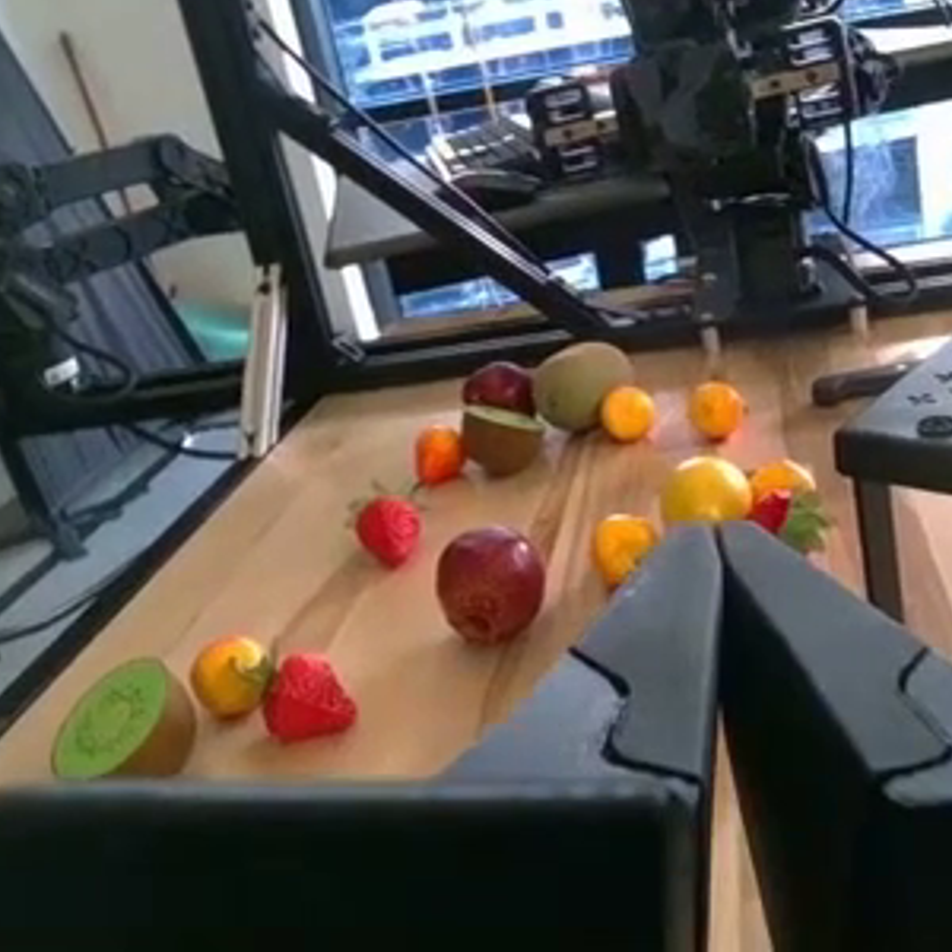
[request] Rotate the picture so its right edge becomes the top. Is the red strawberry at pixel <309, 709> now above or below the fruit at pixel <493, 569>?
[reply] below
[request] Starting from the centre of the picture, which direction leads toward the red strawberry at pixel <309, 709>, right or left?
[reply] left
